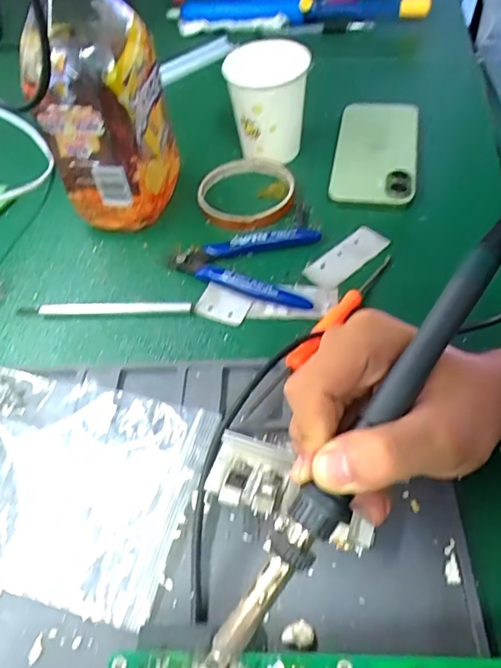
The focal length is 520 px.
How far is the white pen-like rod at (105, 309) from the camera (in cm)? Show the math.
Edges: (17, 311), (191, 307)
Actual span parallel to the image plane ≈ 12.8 cm
Span in pixels = √((191 - 17)² + (311 - 307)²) = 174 px
Depth = focal length · actual span / span in pixels = 520 · 12.8 / 174 = 38.3 cm
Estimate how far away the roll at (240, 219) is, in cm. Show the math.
Edges: (196, 194), (294, 194)
Actual span parallel to the image plane ≈ 8.4 cm
Span in pixels = 294 - 196 = 98 px
Depth = focal length · actual span / span in pixels = 520 · 8.4 / 98 = 44.6 cm
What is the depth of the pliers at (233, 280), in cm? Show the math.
Edges: (171, 264), (320, 234)
Actual span parallel to the image plane ≈ 11.5 cm
Span in pixels = √((320 - 171)² + (264 - 234)²) = 152 px
Depth = focal length · actual span / span in pixels = 520 · 11.5 / 152 = 39.3 cm
